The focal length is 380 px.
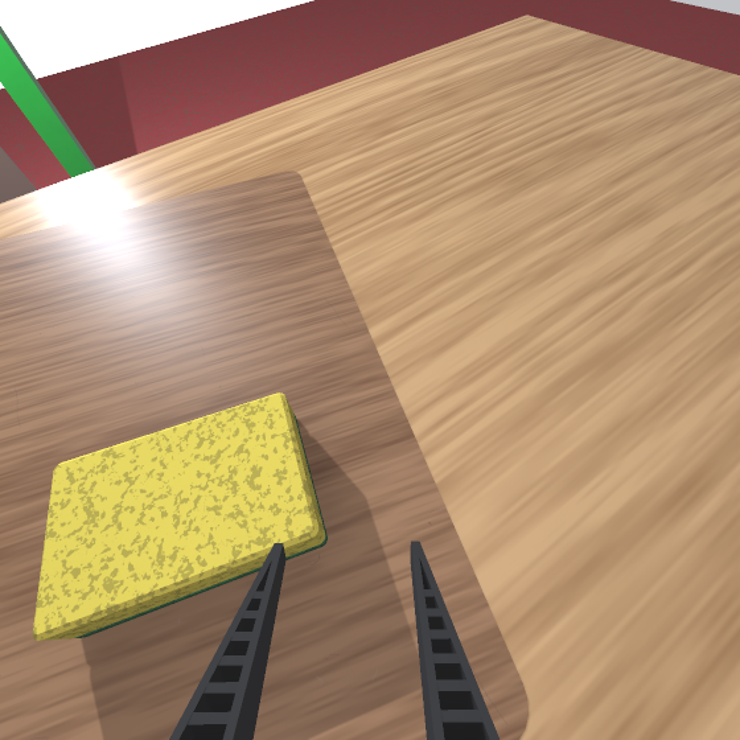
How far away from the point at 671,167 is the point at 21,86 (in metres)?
1.628

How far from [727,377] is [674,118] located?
306 millimetres

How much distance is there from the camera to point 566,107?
1.280 ft

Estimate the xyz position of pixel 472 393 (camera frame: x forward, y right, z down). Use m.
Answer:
(0.216, 0.058, 0.013)

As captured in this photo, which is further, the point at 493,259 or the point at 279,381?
the point at 493,259

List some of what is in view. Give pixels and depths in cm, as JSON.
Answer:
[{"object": "sponge", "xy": [173, 517], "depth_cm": 16.1}]

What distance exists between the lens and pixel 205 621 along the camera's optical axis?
0.535ft

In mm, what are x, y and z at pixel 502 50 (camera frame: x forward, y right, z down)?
(481, 169, -406)

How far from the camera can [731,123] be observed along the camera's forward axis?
0.354 metres

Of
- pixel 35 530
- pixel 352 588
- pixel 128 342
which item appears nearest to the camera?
pixel 352 588

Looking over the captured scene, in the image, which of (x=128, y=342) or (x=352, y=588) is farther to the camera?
(x=128, y=342)

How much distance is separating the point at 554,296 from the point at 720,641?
0.187 m

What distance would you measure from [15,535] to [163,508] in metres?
0.093

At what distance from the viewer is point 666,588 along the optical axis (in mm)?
159

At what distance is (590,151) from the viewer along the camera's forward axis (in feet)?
1.127

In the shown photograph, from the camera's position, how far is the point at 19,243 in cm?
32.1

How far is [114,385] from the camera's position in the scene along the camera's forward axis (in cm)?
23.4

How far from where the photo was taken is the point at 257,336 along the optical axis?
249 millimetres
